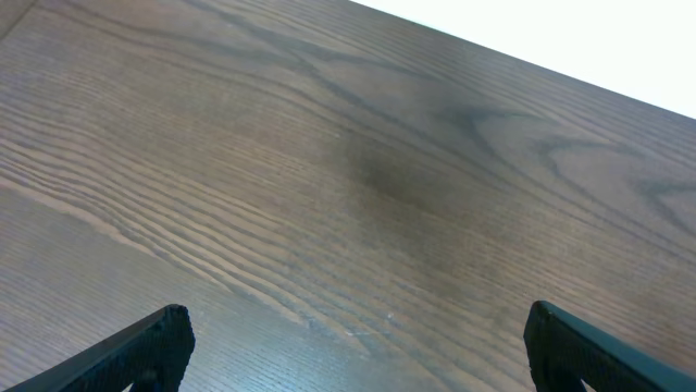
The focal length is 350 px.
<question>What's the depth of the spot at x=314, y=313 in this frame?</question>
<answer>Somewhere near 31.3 centimetres.</answer>
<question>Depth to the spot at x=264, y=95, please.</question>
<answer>It's 37.5 centimetres away.</answer>
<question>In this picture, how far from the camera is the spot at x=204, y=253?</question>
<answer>It's about 32.7 centimetres away.</answer>
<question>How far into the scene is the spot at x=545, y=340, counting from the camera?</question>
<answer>Close to 8.4 centimetres.</answer>
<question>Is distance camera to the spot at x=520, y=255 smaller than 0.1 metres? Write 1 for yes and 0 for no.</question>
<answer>0</answer>
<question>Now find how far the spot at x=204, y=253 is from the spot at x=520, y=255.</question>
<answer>My estimate is 29.5 centimetres.</answer>
